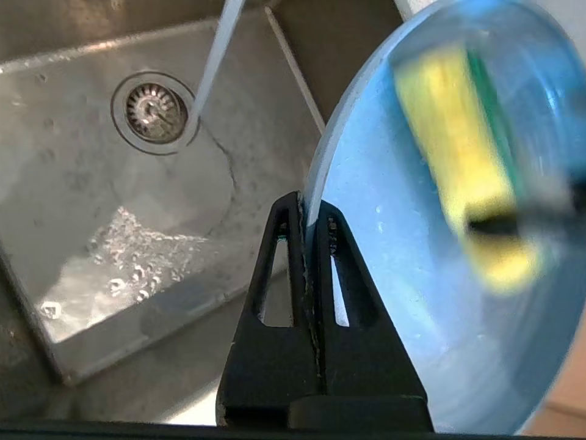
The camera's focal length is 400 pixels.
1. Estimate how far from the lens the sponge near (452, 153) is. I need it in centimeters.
18.7 cm
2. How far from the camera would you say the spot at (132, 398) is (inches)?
12.9 in
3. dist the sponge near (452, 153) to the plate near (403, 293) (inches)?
2.7 in
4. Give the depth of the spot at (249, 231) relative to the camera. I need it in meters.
0.567 m
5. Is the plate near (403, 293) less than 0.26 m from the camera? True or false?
true
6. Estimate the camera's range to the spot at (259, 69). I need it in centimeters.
59.1 cm
